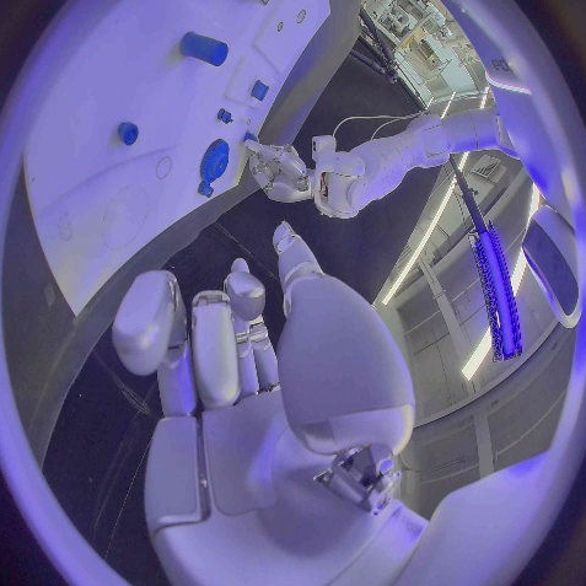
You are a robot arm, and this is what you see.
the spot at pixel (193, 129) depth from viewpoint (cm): 14
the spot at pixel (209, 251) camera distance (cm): 73
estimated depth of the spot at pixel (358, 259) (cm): 115
